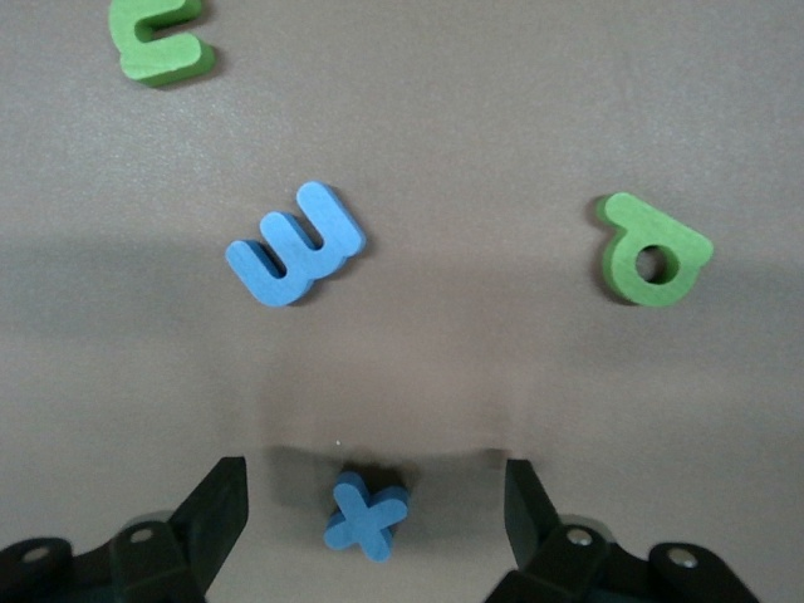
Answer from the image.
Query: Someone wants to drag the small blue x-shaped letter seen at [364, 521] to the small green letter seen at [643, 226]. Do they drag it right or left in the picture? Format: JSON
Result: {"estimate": "right"}
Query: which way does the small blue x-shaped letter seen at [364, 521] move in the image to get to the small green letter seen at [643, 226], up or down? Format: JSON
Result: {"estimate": "up"}
